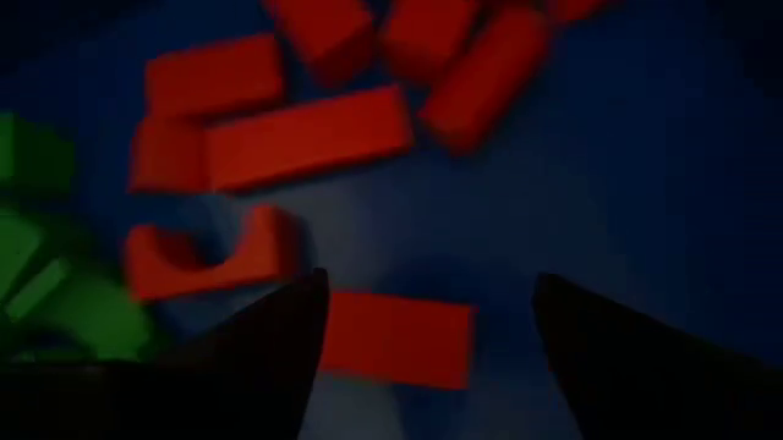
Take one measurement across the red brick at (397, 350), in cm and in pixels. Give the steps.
True size: about 3.1 cm
Edge pixels: (393, 383), (404, 297)
Size in pixels = sqrt((404 - 393)^2 + (383 - 297)^2) = 87 px
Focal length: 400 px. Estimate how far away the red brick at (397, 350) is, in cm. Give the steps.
Depth = focal length * true size / size in pixels = 400 * 3.1 / 87 = 14.3 cm
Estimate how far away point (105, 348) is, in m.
0.17
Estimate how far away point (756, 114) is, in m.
0.17
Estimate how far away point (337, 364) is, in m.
0.15
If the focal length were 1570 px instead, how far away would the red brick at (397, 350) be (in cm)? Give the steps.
Depth = focal length * true size / size in pixels = 1570 * 3.1 / 87 = 55.9 cm
